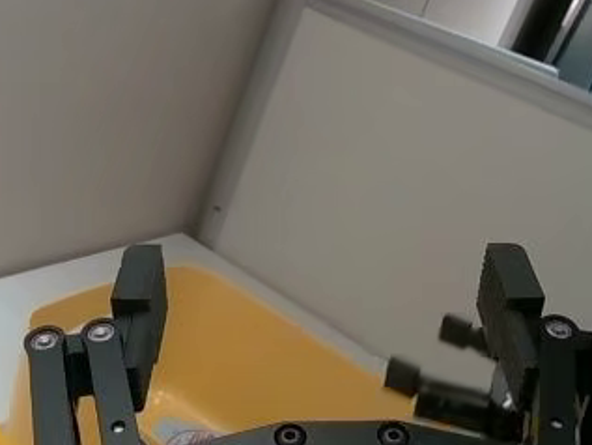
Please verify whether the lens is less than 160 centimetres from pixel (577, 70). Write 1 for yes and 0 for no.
0

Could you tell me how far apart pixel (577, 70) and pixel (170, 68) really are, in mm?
That's roughly 2692 millimetres.

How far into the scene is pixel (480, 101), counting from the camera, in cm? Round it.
The camera is 77 centimetres from pixel (480, 101).

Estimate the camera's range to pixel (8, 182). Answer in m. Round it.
It's about 0.67 metres away.

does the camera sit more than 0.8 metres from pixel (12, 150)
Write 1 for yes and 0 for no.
0

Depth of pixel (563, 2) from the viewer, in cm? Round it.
The camera is 217 centimetres from pixel (563, 2).

